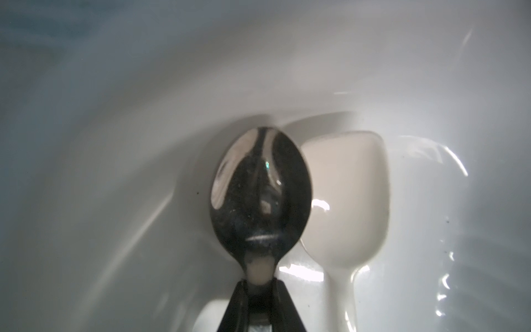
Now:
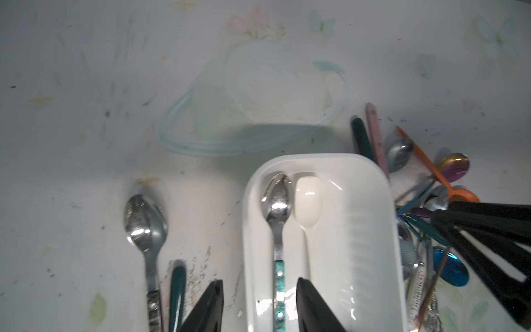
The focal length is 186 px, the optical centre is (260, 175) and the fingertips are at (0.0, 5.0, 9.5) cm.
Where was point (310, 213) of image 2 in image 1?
[343, 233]
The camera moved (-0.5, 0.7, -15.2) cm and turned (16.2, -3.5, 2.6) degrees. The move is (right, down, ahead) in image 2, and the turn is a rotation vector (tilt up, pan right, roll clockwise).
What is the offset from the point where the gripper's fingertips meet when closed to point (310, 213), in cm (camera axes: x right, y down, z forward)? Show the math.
In image 1: (343, 233)
Lens distortion: small
Corrected for the turn = (343, 233) rotated by (-16.2, 3.5, -2.6) degrees = (375, 296)
Parallax in y = 296 - 213 = 83 px
Pixels from centre = 296 - 175 = 121 px
Depth = (focal length · move down - pixels from centre · move ahead) / parallax = (186 · 0.7 - 121 · (-15.2)) / 83 = (130.2 - (-1839.2)) / 83 = 1969.4 / 83 = 23.7 cm
Right of the camera ≈ 6.3 cm
Down from the camera ≈ 4.5 cm
Offset = (right, down, depth) - fingertips = (6.3, 4.5, 23.7) - (0.0, 5.0, 9.5) = (6.3, -0.5, 14.2) cm
Would closing now pinch that exact spot? no
